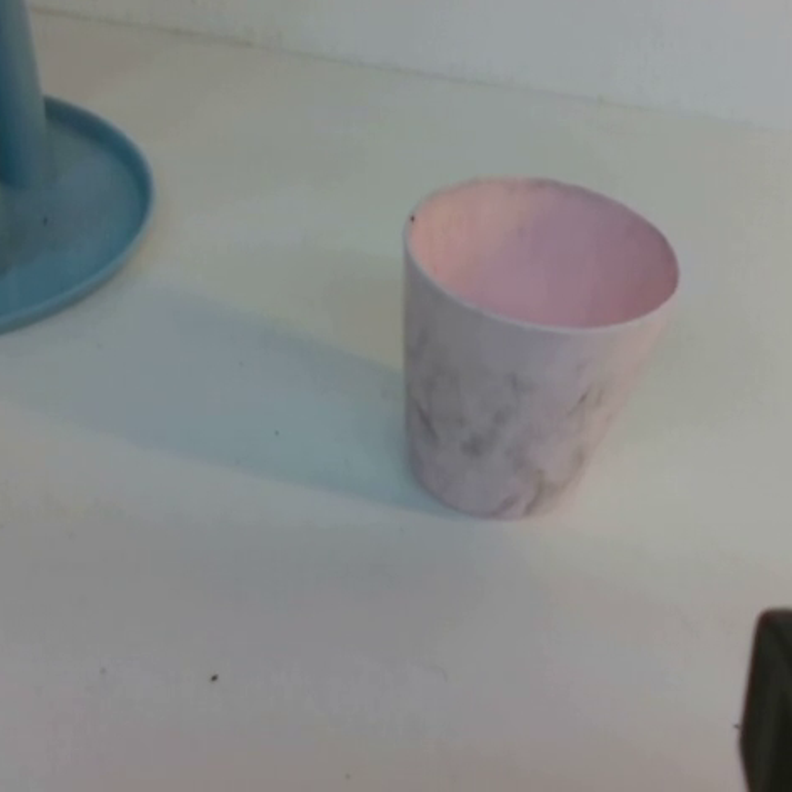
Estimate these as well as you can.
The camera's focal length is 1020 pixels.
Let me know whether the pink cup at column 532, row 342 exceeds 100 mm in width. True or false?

false

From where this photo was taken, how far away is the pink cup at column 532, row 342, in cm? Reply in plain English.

The camera is separated from the pink cup at column 532, row 342 by 25.3 cm.

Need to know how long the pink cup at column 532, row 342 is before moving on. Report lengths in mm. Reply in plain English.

The length of the pink cup at column 532, row 342 is about 100 mm.

